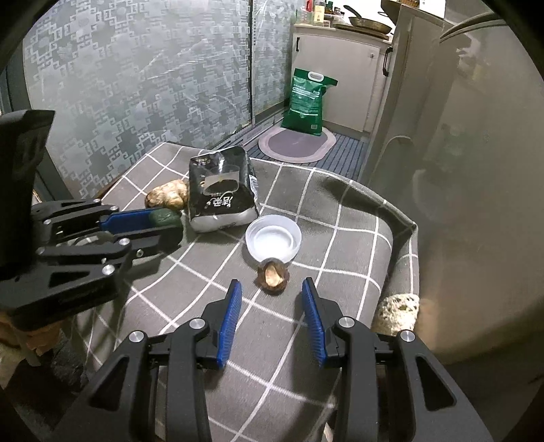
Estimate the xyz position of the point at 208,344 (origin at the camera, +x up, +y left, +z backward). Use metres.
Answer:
(-0.044, 0.024, -0.069)

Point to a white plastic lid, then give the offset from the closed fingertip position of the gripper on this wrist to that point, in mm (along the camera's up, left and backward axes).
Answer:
(273, 239), offset (28, -1, -29)

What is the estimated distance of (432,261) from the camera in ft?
0.406

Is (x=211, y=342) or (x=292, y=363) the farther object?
(x=292, y=363)

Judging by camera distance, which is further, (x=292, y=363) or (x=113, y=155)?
(x=113, y=155)

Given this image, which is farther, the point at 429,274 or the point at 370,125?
the point at 370,125

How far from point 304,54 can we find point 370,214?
133.3 cm

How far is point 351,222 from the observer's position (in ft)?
0.519

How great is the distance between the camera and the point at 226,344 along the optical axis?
7.5 centimetres

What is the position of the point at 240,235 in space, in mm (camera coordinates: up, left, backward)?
(-5, 25, -164)

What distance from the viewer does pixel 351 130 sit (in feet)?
3.976

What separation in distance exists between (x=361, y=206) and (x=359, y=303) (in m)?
0.081

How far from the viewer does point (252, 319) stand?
11.6cm

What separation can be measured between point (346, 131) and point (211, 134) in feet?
3.001

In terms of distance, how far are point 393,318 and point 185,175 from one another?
23.1cm

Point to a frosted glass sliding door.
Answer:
(135,78)

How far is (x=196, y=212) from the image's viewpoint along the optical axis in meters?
0.150

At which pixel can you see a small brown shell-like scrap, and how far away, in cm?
(272, 276), 13.0 cm

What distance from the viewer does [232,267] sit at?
145 mm

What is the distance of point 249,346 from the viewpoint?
102 mm
